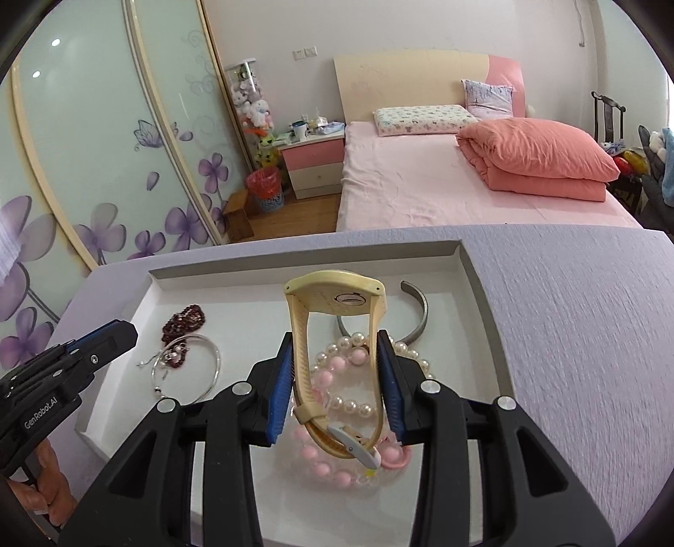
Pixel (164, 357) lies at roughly 0.19 m from the camera.
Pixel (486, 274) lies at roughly 0.20 m from the camera.
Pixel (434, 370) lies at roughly 0.15 m from the camera.
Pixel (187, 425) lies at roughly 0.06 m from the camera.
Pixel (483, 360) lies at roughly 0.14 m from the camera.
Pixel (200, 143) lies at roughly 1.37 m from the camera.
